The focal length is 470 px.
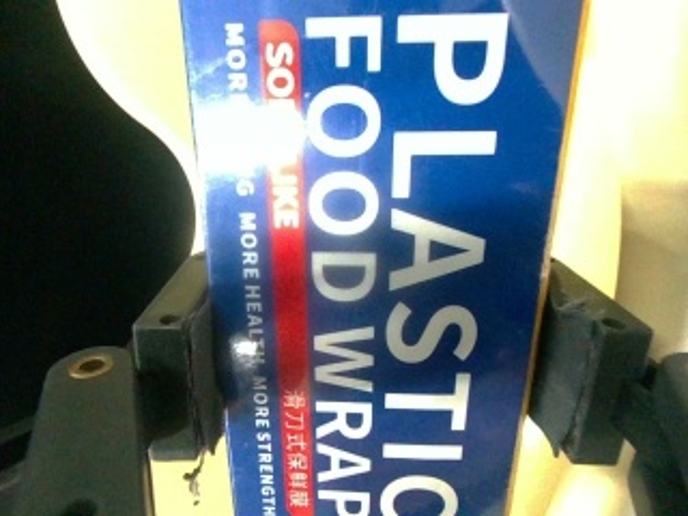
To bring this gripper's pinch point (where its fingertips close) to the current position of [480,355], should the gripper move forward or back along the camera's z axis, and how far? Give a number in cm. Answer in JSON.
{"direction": "back", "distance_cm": 3.3}

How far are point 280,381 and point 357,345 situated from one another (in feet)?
0.051

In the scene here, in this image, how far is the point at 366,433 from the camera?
85 mm

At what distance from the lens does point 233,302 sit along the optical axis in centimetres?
7.8

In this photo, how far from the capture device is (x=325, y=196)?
7.2 centimetres

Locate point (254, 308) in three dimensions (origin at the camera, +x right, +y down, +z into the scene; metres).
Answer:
(-0.015, 0.009, 0.078)

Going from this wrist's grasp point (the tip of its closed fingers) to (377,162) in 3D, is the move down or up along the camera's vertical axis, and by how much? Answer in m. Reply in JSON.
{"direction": "up", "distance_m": 0.021}

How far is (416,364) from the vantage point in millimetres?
81

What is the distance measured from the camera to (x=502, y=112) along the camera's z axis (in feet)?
0.225

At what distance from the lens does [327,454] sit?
0.086 m

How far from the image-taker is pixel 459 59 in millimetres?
66

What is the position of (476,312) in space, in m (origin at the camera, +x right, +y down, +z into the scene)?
(0.022, 0.009, 0.078)

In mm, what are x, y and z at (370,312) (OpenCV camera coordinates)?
(4, 9, 78)

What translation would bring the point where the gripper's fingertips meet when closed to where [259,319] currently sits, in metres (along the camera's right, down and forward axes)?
(-0.017, 0.004, -0.034)

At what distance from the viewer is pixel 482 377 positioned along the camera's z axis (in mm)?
81

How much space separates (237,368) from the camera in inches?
3.23

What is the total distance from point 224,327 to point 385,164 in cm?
3.9

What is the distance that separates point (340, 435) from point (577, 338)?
4.3 centimetres

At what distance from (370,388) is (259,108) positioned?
5.0cm

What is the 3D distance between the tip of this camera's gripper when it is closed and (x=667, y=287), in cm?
14.4

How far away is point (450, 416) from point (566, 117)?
0.171 feet

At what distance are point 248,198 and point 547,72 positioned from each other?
0.047 meters
